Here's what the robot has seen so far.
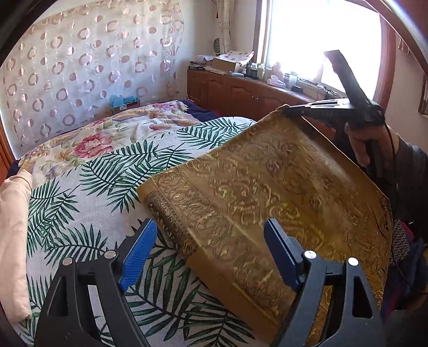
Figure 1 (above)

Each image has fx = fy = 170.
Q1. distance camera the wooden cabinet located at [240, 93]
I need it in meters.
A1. 1.373 m

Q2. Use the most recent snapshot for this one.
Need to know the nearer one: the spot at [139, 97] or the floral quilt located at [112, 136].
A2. the floral quilt located at [112, 136]

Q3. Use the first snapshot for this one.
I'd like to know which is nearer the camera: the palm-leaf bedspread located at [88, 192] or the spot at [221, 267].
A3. the spot at [221, 267]

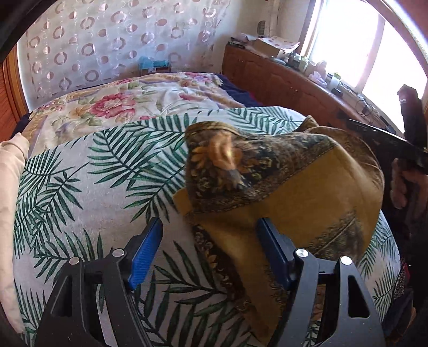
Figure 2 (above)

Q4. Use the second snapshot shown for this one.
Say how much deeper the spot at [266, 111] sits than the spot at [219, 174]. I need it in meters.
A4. 0.167 m

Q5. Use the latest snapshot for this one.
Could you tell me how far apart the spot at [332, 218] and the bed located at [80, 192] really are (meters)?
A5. 0.219 m

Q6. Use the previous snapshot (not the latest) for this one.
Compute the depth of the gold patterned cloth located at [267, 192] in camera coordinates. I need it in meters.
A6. 0.177 m

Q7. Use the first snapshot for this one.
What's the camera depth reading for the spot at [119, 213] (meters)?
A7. 0.177 m

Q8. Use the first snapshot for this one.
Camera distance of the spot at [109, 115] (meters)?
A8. 1.458 m

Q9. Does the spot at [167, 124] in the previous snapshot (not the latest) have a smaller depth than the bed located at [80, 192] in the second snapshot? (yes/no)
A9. no

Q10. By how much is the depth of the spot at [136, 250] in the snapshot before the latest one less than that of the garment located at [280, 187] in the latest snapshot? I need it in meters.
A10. 0.030 m

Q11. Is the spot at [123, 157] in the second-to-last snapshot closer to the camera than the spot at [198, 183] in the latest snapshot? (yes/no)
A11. no

